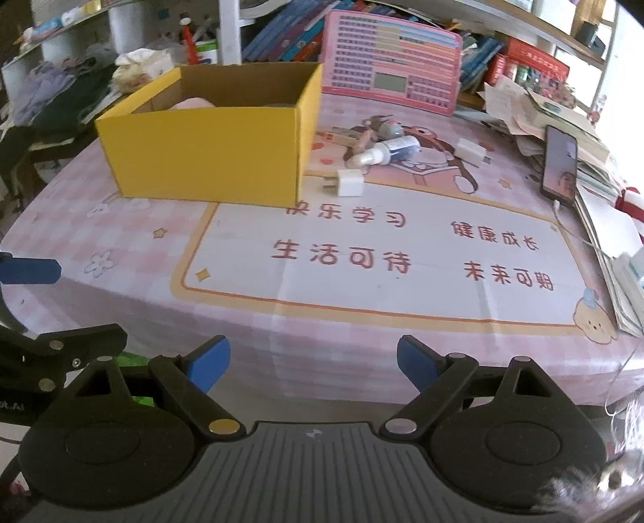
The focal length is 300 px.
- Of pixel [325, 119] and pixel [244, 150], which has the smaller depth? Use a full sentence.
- Looking at pixel [325, 119] and pixel [244, 150], what sits nearer the lens is pixel [244, 150].
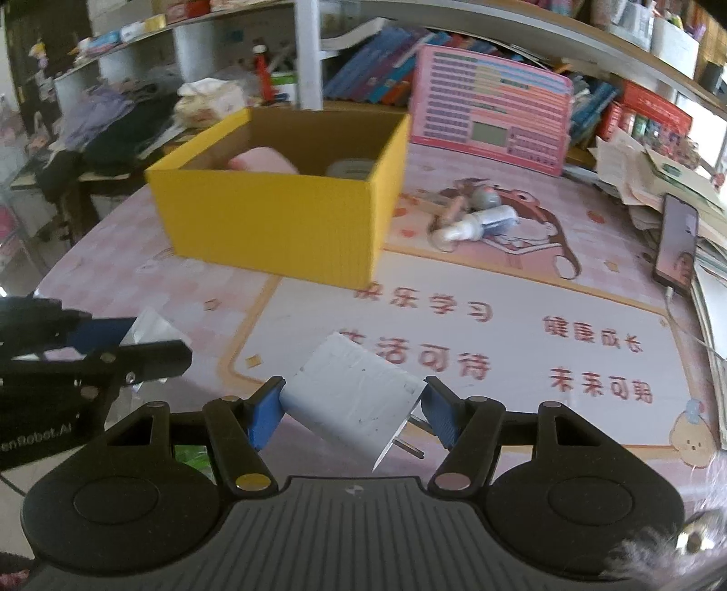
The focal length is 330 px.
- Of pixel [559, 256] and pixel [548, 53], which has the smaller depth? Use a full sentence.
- Looking at pixel [559, 256] and pixel [548, 53], what sits nearer the lens is pixel [559, 256].
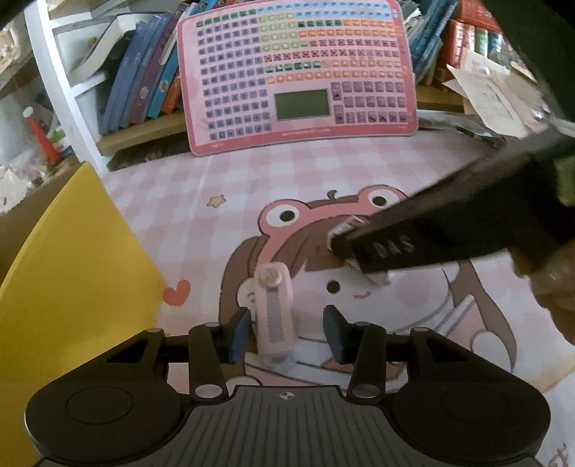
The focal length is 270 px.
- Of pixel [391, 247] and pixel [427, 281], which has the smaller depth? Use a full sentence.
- Looking at pixel [391, 247] and pixel [427, 281], what sits nearer the lens is pixel [391, 247].
